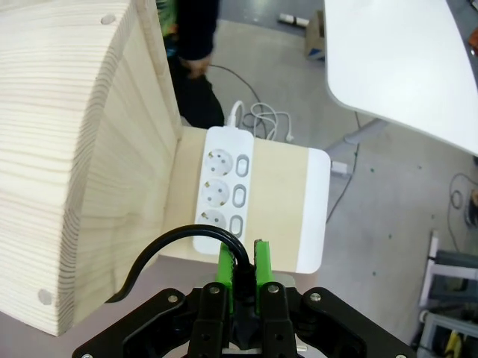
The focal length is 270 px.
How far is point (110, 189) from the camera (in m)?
0.158
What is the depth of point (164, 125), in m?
0.290
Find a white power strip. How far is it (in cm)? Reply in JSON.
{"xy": [225, 182], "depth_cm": 36.7}
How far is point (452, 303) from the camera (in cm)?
133.3
